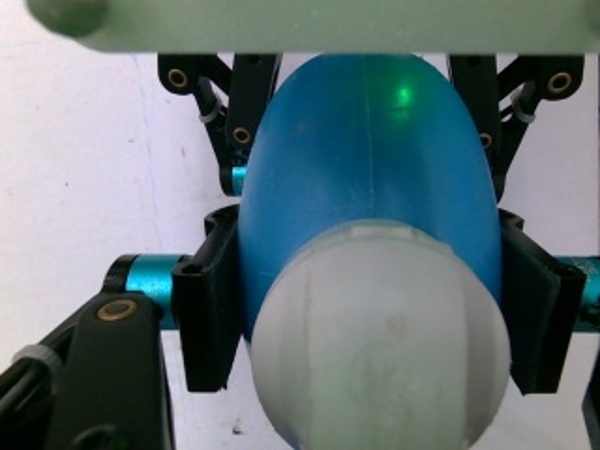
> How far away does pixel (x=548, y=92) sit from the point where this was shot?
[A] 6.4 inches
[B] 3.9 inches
[B]
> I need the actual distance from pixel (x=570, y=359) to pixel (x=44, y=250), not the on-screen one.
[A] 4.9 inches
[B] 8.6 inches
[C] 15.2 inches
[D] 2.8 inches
[C]
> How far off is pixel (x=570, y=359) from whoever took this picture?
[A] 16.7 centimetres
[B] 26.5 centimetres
[B]
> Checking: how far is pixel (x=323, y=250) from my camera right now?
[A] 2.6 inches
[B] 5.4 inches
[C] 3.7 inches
[A]
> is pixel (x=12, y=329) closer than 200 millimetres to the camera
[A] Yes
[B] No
[B]
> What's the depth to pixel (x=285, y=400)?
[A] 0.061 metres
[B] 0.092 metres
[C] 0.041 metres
[A]
